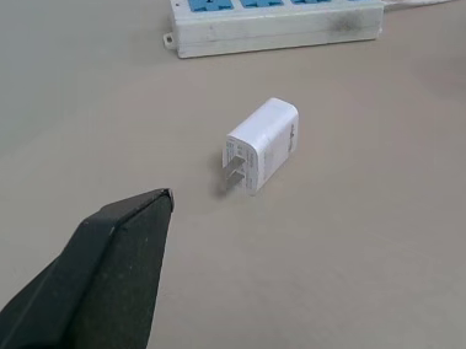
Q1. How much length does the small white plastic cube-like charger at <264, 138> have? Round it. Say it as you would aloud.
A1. Six centimetres

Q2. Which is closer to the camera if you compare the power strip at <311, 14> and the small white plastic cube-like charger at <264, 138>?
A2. The small white plastic cube-like charger

